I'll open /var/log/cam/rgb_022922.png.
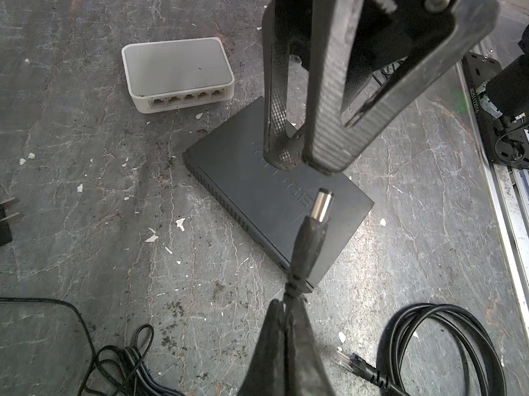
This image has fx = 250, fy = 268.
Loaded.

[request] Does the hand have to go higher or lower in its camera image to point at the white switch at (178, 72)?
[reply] Up.
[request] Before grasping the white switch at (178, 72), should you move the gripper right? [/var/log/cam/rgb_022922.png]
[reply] No.
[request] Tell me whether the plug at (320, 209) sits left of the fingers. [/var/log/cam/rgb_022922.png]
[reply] No.
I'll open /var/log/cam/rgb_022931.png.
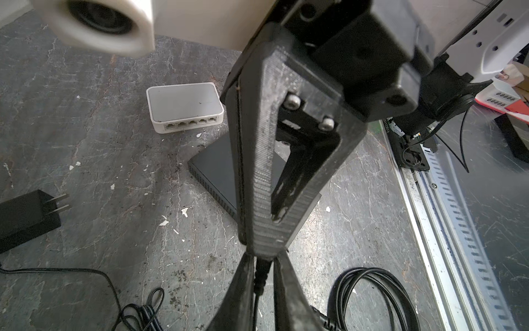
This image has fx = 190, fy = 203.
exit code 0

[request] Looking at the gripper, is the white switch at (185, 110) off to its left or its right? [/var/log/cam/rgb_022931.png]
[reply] Left.
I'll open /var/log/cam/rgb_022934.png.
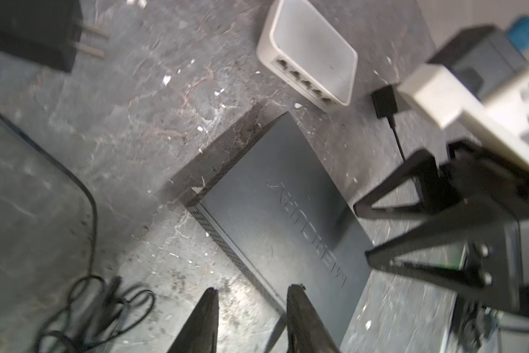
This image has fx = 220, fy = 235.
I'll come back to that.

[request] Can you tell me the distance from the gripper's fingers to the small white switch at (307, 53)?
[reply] 19.5 cm.
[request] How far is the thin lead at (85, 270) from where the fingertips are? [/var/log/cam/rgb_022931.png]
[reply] 20.2 cm.
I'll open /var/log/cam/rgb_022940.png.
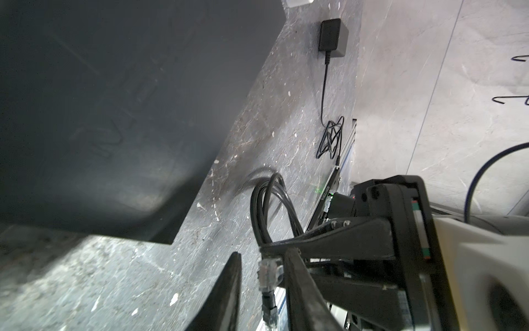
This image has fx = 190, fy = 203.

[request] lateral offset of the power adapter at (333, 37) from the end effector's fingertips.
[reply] Right: 9.6 cm.
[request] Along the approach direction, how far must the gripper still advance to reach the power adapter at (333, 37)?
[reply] 22.1 cm.
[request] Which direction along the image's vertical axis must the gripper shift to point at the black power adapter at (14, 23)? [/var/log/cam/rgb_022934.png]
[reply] Up.
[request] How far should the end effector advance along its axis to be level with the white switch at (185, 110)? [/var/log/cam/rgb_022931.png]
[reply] 21.7 cm.
